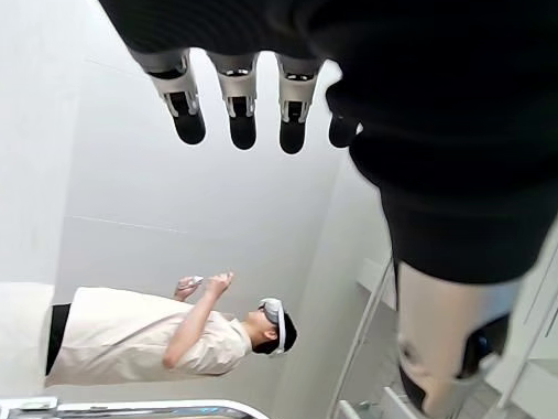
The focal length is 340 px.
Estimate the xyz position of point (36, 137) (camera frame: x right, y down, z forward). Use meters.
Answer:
(-0.420, -0.125, 0.622)

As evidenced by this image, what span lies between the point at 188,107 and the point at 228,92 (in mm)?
19

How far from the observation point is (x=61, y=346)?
3.649 ft

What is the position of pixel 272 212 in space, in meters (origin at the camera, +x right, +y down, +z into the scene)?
(-0.044, 0.022, 2.129)

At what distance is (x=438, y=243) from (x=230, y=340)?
1.42 metres

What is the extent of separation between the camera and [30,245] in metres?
0.69

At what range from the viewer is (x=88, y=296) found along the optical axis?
123.8 cm

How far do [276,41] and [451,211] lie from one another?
0.179 feet

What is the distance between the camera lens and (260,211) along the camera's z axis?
2136 mm

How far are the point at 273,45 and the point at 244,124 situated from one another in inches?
4.06

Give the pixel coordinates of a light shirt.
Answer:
(150, 334)

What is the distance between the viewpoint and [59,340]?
111.7 centimetres

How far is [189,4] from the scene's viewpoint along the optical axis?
70 millimetres

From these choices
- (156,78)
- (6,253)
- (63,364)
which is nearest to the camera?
(156,78)

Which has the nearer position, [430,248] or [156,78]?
[430,248]

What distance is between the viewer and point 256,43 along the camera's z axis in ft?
0.26

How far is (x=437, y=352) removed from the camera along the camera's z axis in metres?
0.07
